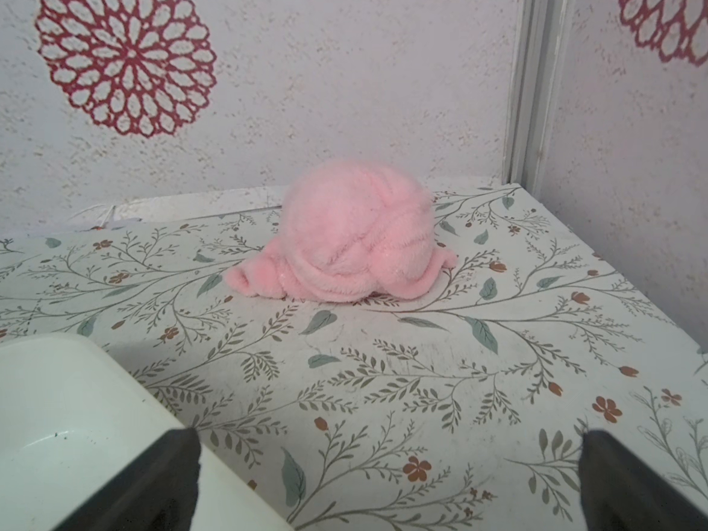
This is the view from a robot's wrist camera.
how far ahead along the gripper direction is the fluffy pink cloth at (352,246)
[inches]
=> 7.8 inches
How far left or right of the fingertips is the fluffy pink cloth, in inches?
=> 1.1 inches to the left
